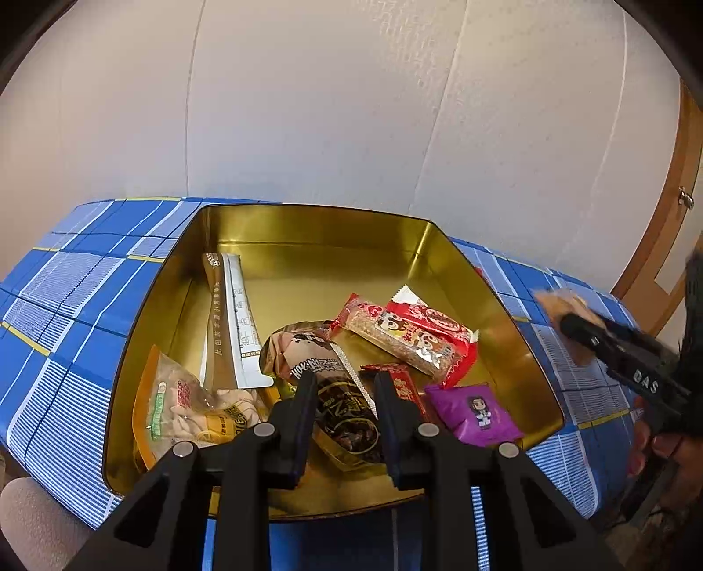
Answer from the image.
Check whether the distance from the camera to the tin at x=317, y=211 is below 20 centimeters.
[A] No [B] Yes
[A]
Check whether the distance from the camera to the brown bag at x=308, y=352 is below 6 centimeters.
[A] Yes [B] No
[B]
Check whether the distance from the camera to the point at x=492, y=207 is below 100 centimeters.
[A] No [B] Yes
[B]
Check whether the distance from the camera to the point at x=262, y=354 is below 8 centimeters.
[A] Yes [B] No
[B]
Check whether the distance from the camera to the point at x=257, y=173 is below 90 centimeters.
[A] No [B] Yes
[B]
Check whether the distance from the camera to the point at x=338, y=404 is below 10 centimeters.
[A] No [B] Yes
[A]
